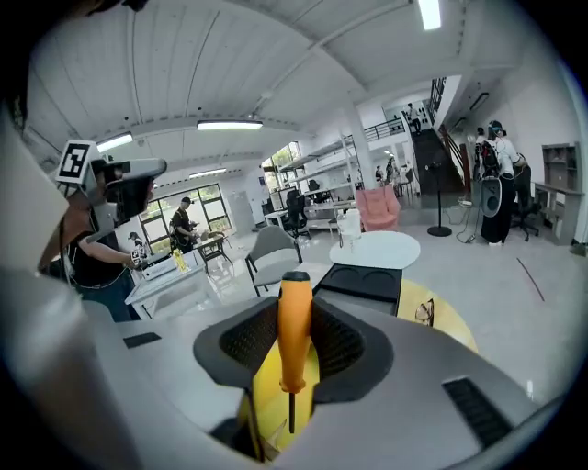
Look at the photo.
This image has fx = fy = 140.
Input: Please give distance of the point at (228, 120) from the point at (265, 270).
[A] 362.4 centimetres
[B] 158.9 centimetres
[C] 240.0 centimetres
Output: C
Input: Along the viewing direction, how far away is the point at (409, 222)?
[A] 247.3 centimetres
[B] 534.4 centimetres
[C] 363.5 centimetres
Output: A
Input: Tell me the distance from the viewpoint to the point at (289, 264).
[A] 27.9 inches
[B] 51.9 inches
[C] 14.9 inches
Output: B
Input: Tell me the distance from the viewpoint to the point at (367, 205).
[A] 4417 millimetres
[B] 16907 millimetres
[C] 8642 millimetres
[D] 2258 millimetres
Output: D
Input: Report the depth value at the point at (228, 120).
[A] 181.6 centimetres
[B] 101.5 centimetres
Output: A
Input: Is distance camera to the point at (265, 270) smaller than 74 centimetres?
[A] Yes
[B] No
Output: B
